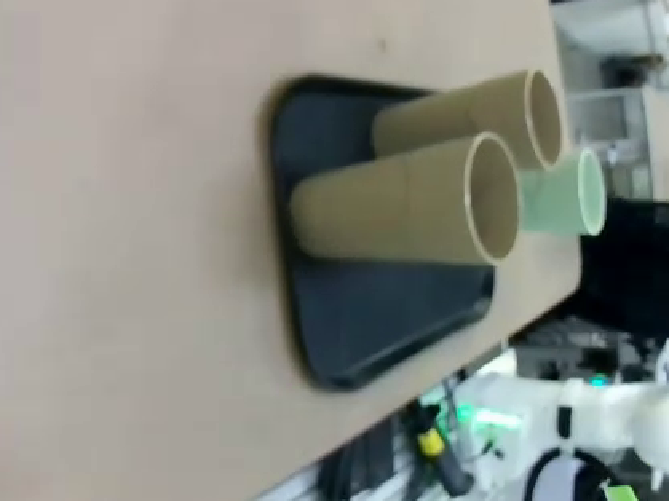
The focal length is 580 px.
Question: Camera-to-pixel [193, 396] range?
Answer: 0.371 m.

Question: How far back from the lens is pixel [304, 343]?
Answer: 0.442 m.

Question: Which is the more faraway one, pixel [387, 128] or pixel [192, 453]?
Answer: Pixel [387, 128].

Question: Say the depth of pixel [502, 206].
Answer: 0.407 m.

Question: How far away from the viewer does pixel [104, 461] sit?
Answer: 0.314 m.

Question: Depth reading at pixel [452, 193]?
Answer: 0.345 m.

